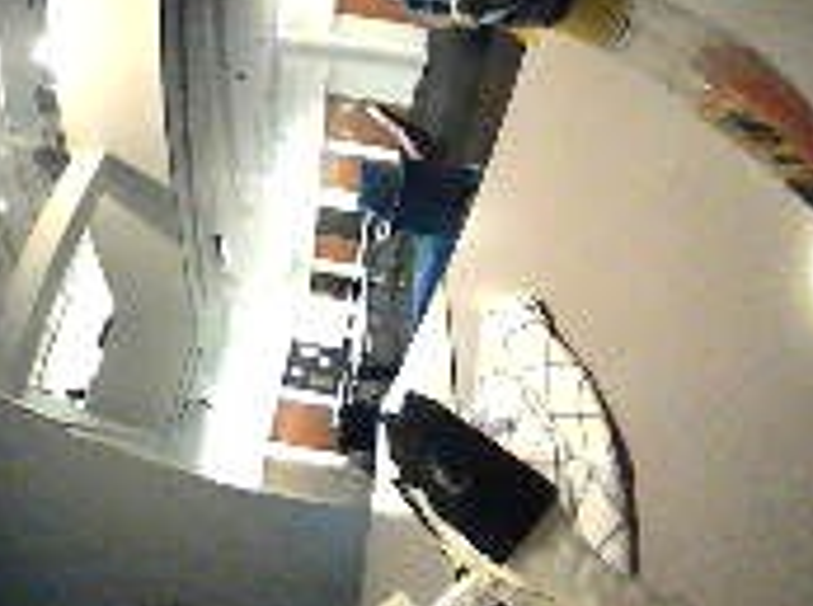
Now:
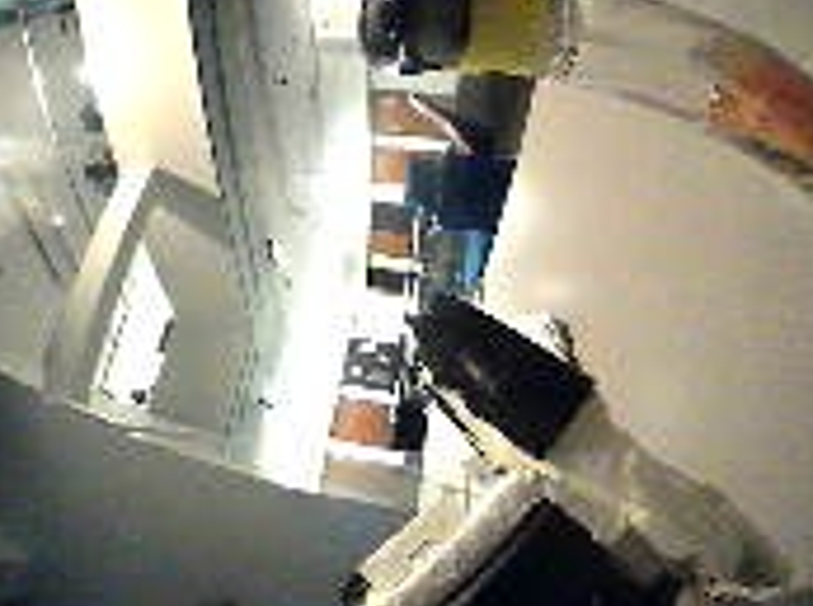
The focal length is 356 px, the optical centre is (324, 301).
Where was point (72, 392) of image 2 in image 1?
[10, 386]
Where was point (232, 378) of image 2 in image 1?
[173, 376]
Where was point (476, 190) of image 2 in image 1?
[436, 197]
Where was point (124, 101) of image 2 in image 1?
[84, 85]
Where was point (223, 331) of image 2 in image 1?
[166, 328]
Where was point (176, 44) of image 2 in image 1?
[143, 32]
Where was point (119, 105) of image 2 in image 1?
[78, 89]
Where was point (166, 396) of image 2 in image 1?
[105, 393]
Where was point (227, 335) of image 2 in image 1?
[170, 333]
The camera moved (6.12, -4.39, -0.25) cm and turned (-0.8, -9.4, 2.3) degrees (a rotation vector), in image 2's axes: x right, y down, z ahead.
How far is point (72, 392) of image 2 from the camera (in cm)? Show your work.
Match in image 1: (10, 386)
Lens distortion: too large to triangulate
Estimated depth ≈ 273.0 cm
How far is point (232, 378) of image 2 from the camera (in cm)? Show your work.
Match in image 1: (173, 376)
Lens distortion: too large to triangulate
Estimated depth ≈ 417.3 cm
